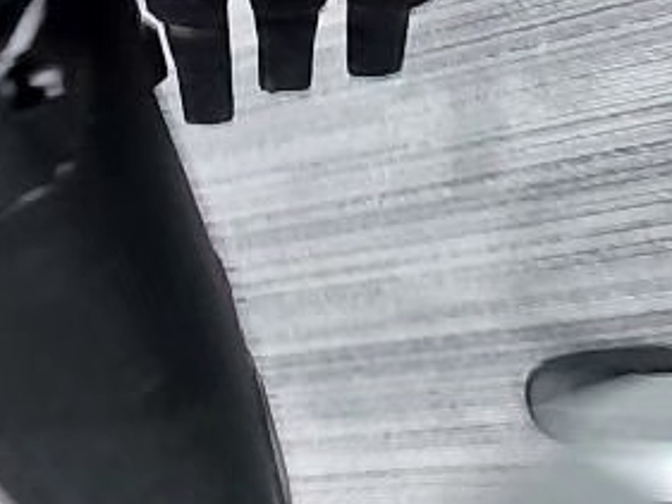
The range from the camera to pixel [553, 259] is 59.7 cm.
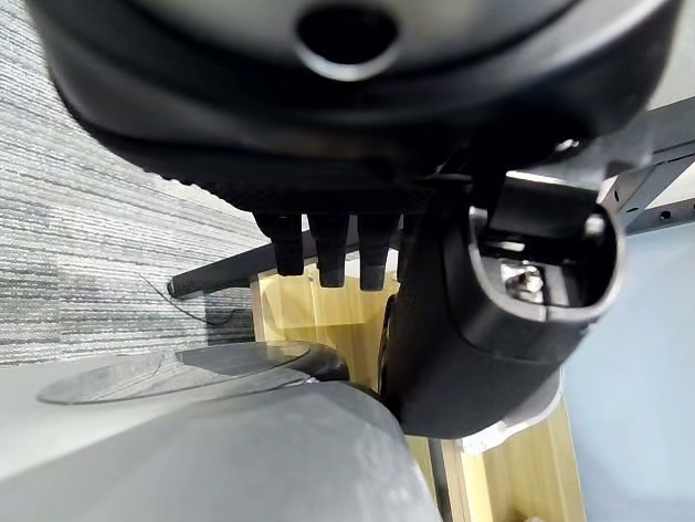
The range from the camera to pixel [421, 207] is 8.3 cm.
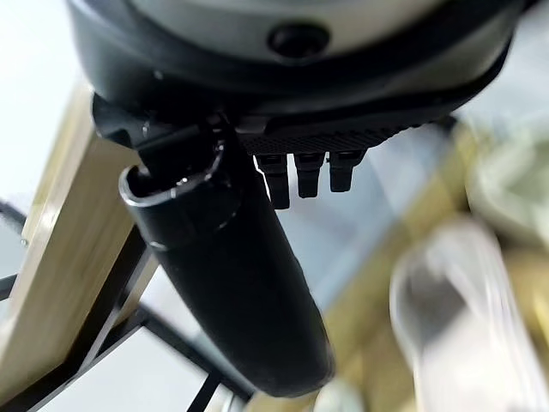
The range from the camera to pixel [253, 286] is 6.1 cm.
